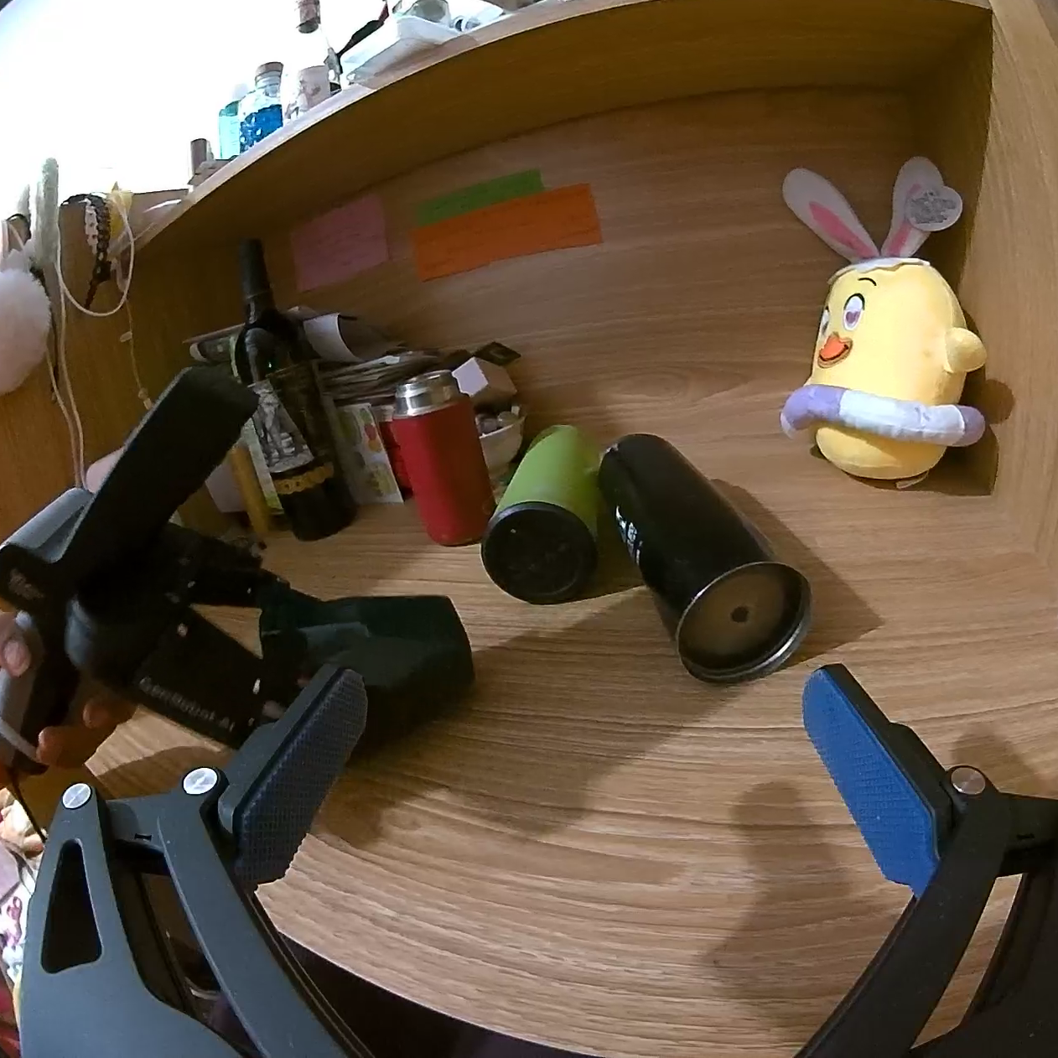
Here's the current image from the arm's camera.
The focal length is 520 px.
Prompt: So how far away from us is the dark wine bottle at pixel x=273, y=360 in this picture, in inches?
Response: 15.4 inches

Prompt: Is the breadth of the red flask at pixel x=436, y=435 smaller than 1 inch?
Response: no

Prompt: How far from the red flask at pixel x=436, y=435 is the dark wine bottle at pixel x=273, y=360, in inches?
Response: 7.7 inches

